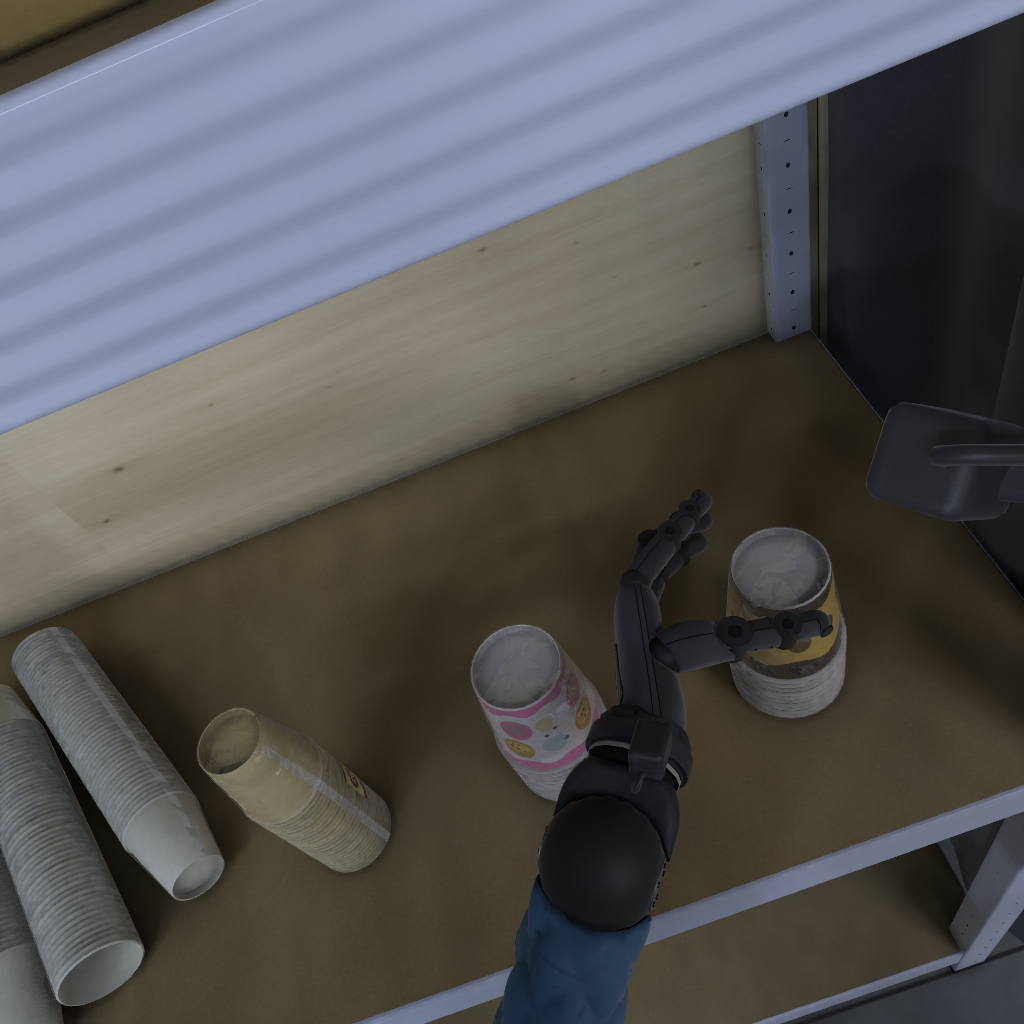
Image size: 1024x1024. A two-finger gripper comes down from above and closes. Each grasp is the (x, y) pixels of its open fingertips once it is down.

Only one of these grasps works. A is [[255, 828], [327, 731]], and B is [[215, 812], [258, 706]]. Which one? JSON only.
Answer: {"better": "B", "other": "slips"}

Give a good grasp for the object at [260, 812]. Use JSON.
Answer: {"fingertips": [[222, 809], [293, 716]]}

